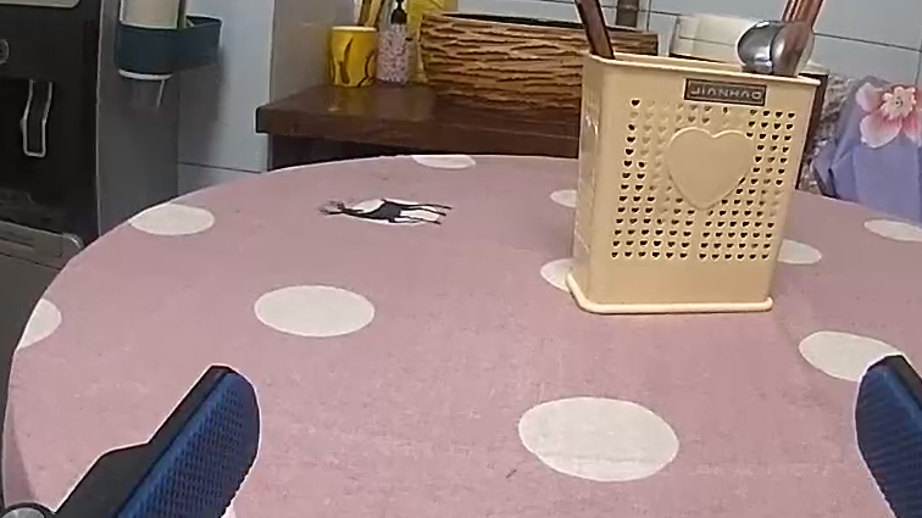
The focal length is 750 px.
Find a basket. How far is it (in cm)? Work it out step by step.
Location: (490, 60)
Endpoints: (498, 106), (505, 18)
Apparent size = sqrt((505 - 498)^2 + (106 - 18)^2) = 88 px
Physical size: about 12.9 cm
Depth = focal length * physical size / apparent size = 750 * 12.9 / 88 = 109.9 cm
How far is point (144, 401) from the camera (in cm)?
28.7
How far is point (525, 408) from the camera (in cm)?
33.5
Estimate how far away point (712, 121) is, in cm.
43.7
